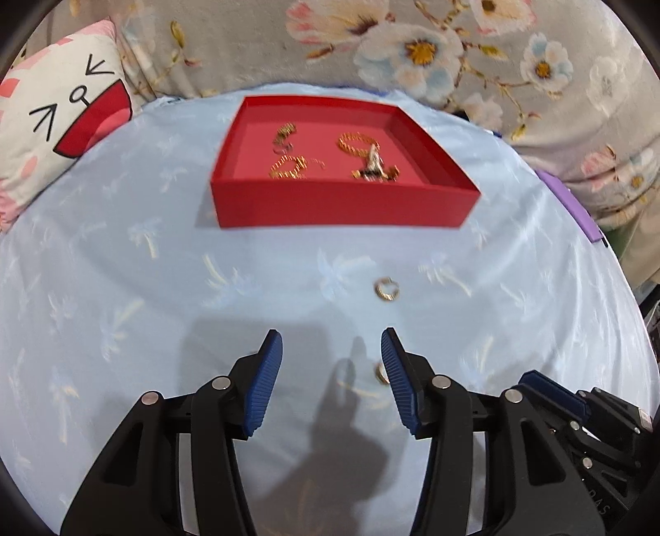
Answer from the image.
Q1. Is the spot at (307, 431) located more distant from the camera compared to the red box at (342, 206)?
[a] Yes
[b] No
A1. [b]

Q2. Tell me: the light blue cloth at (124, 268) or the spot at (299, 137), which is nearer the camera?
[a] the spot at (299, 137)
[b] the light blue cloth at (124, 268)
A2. [b]

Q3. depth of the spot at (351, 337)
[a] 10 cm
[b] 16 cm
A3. [b]

